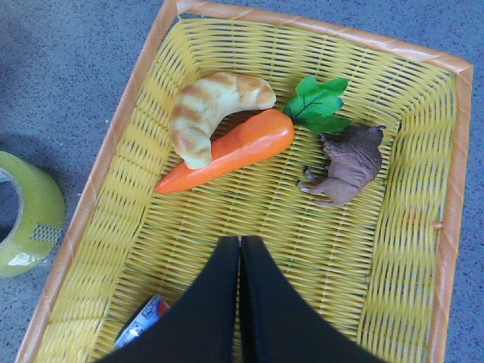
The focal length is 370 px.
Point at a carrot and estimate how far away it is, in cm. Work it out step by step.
Location: (266, 134)
Endpoints: (155, 189), (291, 121)
Apparent size = √((291 − 155)² + (189 − 121)²) = 152 px
Actual size ≈ 14.3 cm
Depth = focal length × actual size / apparent size = 370 × 14.3 / 152 = 34.8 cm
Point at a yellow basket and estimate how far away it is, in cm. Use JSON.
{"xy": [370, 261], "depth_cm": 34.4}
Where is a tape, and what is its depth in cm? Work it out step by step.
Location: (35, 232)
Endpoints: (32, 165), (32, 267)
Apparent size = 267 − 165 = 102 px
Actual size ≈ 9.3 cm
Depth = focal length × actual size / apparent size = 370 × 9.3 / 102 = 33.7 cm
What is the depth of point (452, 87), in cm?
33.5
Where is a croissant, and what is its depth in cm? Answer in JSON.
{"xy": [219, 94], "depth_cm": 34.0}
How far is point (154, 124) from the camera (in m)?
0.34
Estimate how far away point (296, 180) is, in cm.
36.3
